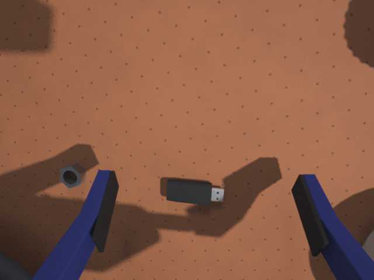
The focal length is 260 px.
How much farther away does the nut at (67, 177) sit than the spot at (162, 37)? 1.1 inches
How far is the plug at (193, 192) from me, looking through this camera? 5.8 inches
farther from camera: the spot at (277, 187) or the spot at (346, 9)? the spot at (277, 187)
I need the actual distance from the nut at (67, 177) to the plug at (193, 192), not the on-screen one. 3.1 inches
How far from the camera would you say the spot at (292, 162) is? 5.6 inches
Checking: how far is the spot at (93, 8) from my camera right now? 5.3 inches
